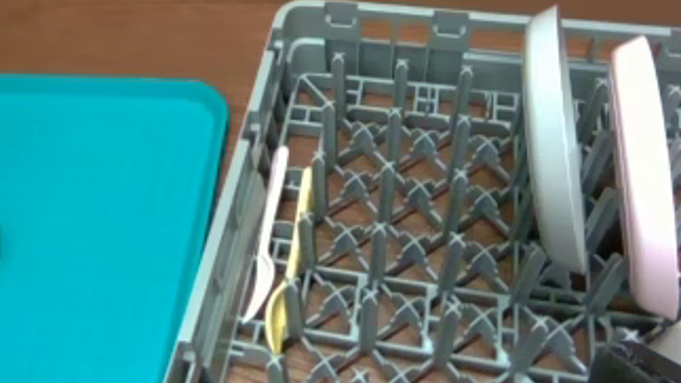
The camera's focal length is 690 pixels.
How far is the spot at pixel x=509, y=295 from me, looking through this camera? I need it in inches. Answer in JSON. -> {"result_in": 21.0}
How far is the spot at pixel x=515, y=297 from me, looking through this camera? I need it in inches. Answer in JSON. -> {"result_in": 20.7}
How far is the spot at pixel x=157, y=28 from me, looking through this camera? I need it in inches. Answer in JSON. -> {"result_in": 28.6}
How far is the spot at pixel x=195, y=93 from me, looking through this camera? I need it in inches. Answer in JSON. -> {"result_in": 25.8}
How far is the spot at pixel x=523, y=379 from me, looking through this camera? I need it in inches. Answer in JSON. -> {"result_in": 19.8}
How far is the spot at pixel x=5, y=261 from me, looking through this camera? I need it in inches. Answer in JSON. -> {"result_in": 22.2}
